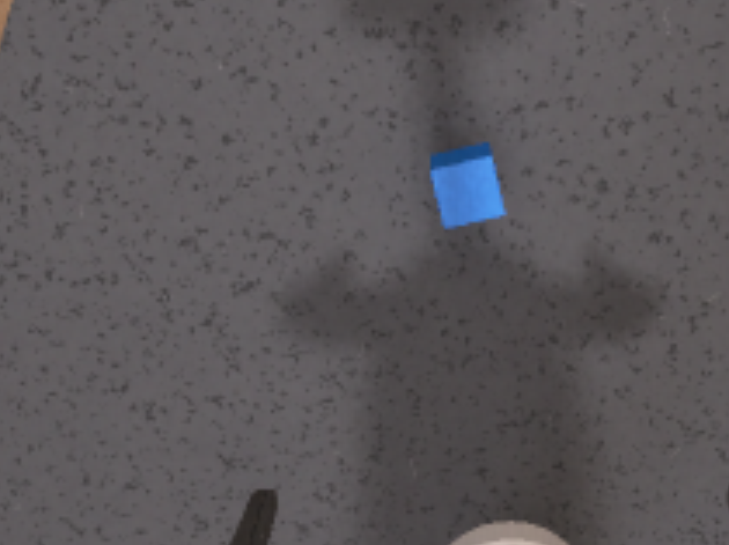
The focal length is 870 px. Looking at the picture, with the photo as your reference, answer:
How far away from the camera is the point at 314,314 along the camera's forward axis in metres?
0.47

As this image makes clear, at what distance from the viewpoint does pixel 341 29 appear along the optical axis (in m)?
0.42

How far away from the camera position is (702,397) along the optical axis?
473mm

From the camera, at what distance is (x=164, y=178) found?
0.46m

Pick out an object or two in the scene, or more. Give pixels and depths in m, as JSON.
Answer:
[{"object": "cube", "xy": [466, 185], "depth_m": 0.410}]

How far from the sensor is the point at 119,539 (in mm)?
541

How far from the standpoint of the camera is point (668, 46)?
408 mm
